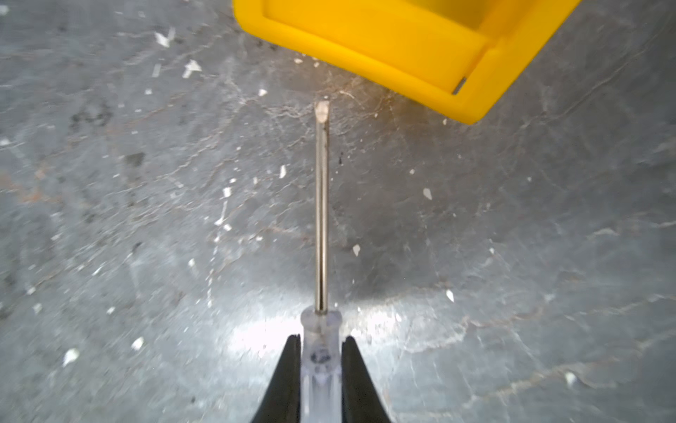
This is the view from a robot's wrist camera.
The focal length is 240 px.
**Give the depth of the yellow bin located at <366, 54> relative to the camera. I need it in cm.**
10.4 cm

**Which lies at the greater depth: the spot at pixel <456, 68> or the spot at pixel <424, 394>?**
the spot at pixel <424, 394>

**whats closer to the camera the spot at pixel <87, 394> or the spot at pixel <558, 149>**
the spot at pixel <558, 149>

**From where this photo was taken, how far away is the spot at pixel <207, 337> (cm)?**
15.0 cm

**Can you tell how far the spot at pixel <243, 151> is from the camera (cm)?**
14.0 cm

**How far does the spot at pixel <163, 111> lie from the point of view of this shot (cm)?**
14.3 cm

